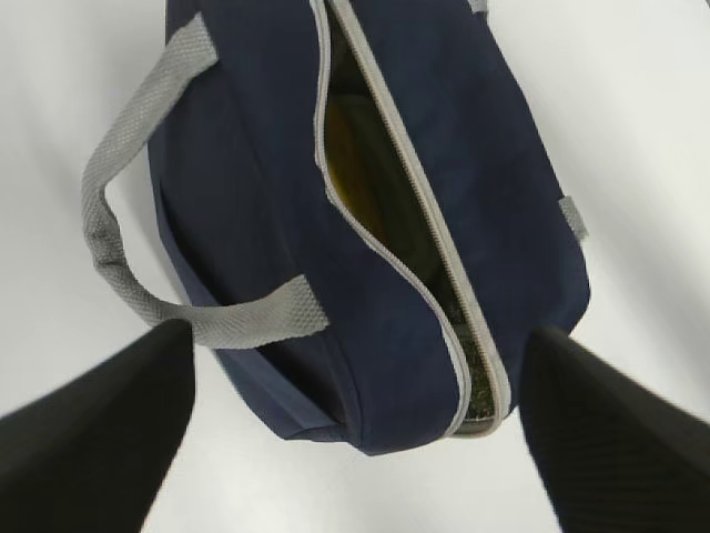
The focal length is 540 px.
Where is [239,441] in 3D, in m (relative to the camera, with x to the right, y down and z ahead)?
(-0.079, 0.132, 0.376)

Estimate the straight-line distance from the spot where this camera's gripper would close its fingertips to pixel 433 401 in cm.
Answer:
9.7

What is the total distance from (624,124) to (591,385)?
0.51 metres

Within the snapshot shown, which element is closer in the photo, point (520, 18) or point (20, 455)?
point (20, 455)

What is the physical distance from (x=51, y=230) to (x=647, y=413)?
0.38 m

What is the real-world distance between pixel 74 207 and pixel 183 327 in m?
0.30

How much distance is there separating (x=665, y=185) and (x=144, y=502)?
0.56 meters

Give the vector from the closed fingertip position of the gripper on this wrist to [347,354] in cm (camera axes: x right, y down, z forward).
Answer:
(-0.5, 0.5, 7.0)

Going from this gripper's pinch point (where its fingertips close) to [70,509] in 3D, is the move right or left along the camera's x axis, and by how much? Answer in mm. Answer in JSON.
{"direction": "left", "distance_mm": 40}

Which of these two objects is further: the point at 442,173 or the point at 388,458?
the point at 388,458

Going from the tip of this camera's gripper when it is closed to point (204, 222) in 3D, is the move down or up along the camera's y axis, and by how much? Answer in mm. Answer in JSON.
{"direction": "up", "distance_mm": 43}

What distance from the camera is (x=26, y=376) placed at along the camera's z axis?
1.136 ft

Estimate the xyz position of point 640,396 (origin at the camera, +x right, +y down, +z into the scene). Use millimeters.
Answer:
(47, 24, 90)

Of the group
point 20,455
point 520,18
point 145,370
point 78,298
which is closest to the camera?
point 20,455

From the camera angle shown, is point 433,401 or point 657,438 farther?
point 433,401

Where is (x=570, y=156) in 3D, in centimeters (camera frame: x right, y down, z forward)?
(20.0, -8.5, 50.8)

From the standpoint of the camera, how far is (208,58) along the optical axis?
0.648 ft

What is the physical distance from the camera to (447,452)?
16.35 inches

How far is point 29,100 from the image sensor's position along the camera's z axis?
0.37 meters

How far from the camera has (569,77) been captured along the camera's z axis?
0.53 meters

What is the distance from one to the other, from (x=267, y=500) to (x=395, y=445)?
0.20 meters

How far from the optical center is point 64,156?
1.225 ft

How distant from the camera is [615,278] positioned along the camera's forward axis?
0.49 meters

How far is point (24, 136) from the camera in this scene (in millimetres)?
368

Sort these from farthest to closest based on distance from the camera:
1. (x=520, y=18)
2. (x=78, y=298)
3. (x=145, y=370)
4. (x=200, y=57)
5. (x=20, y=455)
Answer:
(x=520, y=18)
(x=78, y=298)
(x=200, y=57)
(x=145, y=370)
(x=20, y=455)

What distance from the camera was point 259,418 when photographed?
0.35 m

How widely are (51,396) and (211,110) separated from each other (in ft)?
0.46
